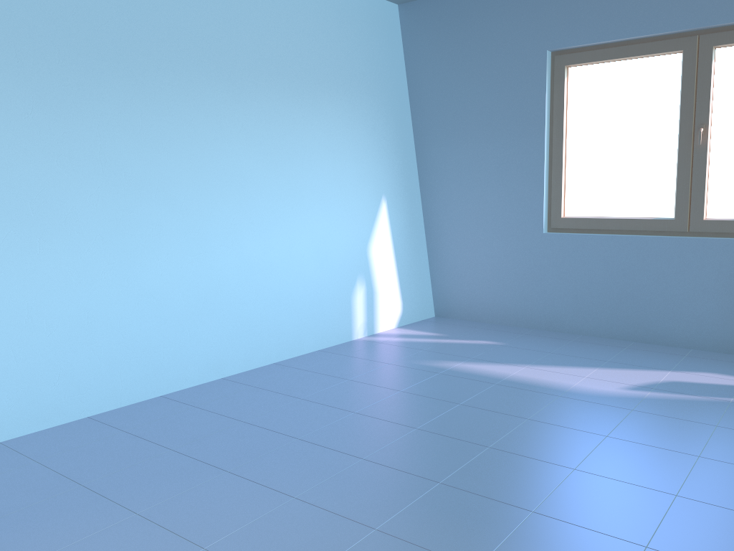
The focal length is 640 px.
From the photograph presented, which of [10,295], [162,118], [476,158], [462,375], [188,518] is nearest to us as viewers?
[188,518]

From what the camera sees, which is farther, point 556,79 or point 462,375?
point 556,79

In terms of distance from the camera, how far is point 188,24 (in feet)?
11.3

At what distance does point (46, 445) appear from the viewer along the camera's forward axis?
8.87 feet

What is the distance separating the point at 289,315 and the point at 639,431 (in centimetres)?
212

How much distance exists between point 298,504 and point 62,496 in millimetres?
847

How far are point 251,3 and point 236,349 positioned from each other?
2.07 meters

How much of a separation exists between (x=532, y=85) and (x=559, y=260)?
1250mm

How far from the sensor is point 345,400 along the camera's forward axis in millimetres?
3207

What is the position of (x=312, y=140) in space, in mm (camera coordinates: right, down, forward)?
(-357, -890, 4189)

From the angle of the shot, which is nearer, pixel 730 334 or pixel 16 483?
pixel 16 483

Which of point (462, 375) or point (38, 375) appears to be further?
point (462, 375)

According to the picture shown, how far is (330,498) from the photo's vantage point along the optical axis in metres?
2.20

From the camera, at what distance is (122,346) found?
124 inches

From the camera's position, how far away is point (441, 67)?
4911 millimetres

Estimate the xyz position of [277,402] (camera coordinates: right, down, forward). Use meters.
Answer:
(-0.45, 0.64, 3.19)

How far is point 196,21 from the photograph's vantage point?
350cm

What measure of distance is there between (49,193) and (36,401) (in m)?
0.93

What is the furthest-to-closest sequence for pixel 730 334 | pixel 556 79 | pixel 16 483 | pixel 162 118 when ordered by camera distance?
pixel 556 79 → pixel 730 334 → pixel 162 118 → pixel 16 483

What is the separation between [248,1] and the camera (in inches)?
150

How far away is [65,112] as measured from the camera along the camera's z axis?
289 cm

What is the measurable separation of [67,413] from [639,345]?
3.42 metres

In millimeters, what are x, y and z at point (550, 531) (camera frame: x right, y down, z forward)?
(567, 792, 1969)
